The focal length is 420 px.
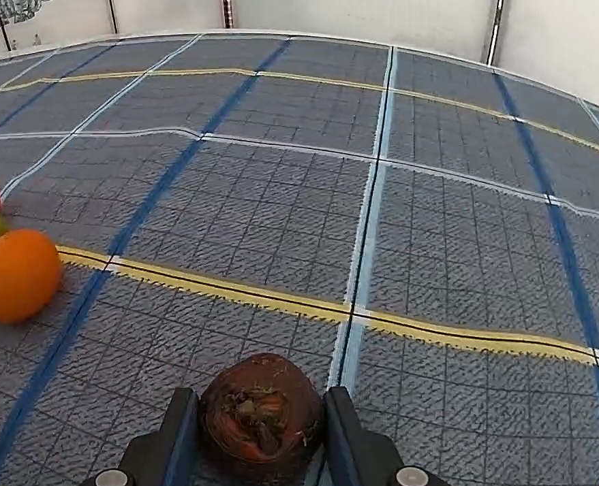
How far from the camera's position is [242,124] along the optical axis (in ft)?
0.83

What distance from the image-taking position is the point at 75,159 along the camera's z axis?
0.755ft

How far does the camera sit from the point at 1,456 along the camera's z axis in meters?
0.10

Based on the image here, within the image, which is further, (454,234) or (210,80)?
(210,80)

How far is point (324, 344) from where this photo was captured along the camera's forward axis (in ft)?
0.46

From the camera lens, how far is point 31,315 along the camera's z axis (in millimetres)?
136

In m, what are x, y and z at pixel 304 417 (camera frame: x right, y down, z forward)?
(0.002, 0.045, 0.103)

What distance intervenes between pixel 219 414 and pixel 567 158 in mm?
281

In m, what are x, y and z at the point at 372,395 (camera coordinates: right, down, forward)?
(0.024, 0.048, 0.127)

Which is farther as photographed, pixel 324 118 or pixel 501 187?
pixel 324 118

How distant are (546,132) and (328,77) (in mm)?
177

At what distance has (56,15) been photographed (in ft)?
3.23

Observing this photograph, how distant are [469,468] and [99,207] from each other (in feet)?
0.64

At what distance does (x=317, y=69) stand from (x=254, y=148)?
0.462 ft

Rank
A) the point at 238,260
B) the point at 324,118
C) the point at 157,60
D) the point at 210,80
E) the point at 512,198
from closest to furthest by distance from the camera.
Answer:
the point at 238,260 < the point at 512,198 < the point at 324,118 < the point at 210,80 < the point at 157,60

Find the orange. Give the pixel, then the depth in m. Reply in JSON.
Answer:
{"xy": [18, 276], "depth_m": 0.131}

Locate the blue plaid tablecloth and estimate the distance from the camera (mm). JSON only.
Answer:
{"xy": [467, 254], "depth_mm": 175}

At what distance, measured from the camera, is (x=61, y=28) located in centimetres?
101.8

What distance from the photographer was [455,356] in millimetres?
138
